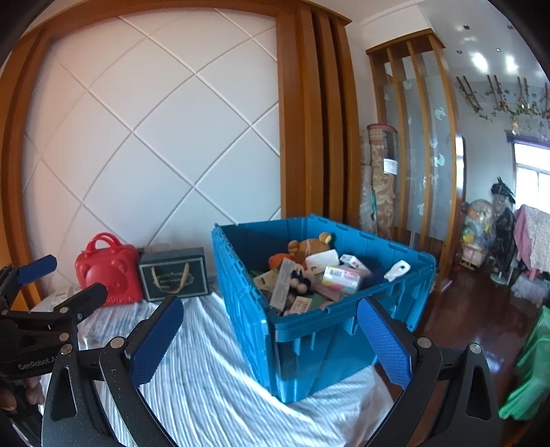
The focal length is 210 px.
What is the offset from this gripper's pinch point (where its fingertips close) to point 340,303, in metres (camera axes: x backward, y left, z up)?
(-0.140, -0.095, -0.058)

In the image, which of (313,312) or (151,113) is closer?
(313,312)

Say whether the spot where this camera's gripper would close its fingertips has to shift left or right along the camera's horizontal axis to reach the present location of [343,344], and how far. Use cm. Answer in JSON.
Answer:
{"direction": "right", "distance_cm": 12.3}

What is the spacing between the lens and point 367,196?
3.976 ft

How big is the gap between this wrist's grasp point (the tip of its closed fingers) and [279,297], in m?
0.287

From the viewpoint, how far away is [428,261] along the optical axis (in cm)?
37.1

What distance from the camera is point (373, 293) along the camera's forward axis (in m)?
0.287

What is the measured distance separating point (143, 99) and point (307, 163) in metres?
0.886

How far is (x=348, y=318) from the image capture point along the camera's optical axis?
27.9 centimetres

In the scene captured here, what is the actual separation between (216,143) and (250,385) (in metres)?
0.976

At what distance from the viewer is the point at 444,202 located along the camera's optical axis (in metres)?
1.038

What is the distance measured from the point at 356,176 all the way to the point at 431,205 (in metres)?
0.614

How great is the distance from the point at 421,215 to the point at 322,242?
3.487ft

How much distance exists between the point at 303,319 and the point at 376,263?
373 mm

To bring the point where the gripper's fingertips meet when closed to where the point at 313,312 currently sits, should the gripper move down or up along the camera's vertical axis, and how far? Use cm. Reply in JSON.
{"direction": "down", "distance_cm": 6.4}

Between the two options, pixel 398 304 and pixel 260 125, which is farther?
pixel 260 125

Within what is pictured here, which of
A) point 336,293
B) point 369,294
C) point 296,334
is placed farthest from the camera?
point 336,293

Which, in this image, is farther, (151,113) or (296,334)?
(151,113)

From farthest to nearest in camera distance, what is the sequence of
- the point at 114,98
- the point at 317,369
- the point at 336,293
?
the point at 114,98
the point at 336,293
the point at 317,369

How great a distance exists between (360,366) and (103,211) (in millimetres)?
1158

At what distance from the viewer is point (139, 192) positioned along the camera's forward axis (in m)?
0.838

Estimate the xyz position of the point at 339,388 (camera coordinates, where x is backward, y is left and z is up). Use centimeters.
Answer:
(-38.0, -16.2, -36.0)

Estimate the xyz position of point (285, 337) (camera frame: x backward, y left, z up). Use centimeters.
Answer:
(-23.8, -1.8, -12.7)

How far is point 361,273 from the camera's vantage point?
423 mm

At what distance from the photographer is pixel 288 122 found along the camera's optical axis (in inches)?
36.88

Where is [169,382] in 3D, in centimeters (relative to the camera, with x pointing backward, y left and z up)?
(-39.1, 25.2, -37.3)

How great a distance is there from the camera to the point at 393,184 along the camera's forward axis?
3.892ft
